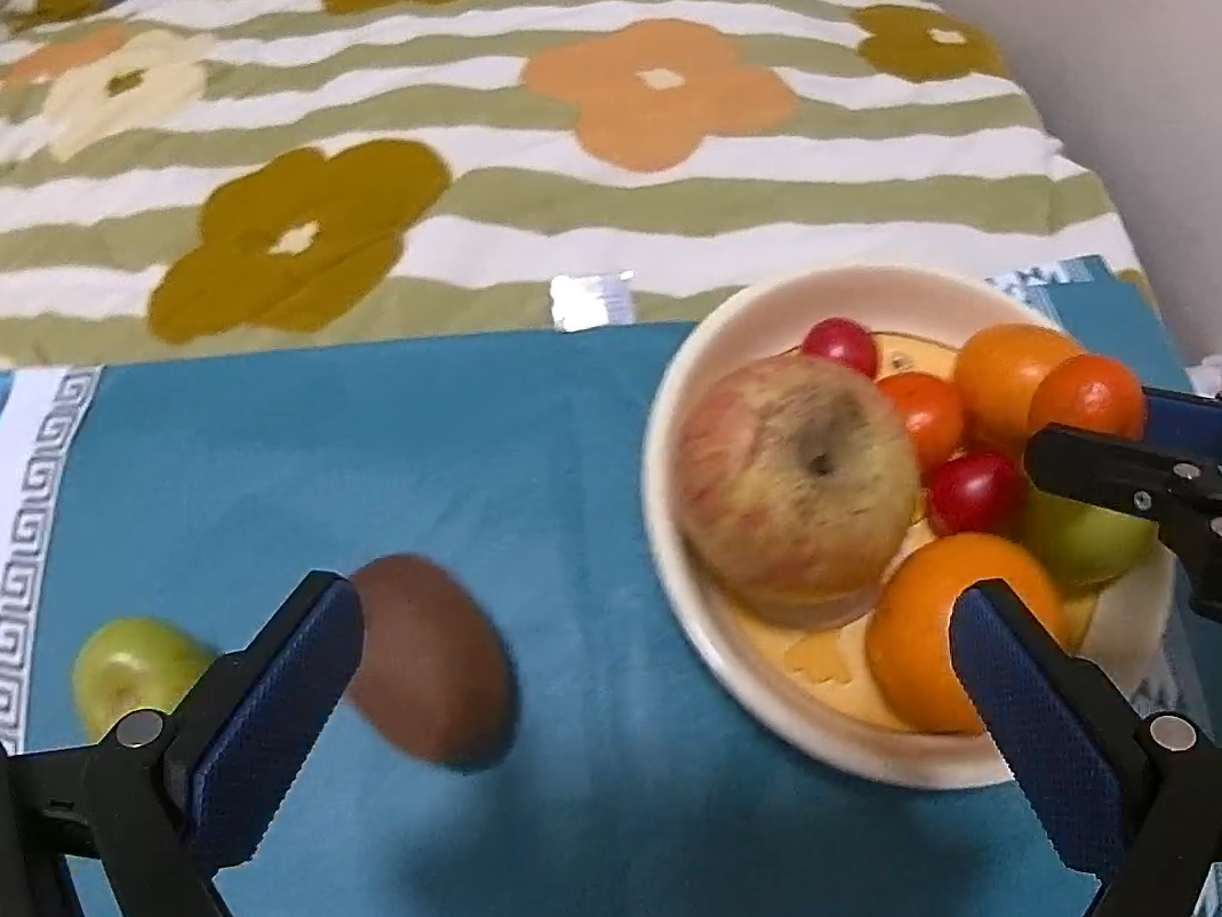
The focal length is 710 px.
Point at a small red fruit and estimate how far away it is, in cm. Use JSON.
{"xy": [832, 337], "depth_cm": 25.3}
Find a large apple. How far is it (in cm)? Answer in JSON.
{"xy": [793, 467], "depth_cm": 17.7}
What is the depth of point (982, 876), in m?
0.17
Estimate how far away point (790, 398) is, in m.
0.18
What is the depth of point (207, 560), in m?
0.21
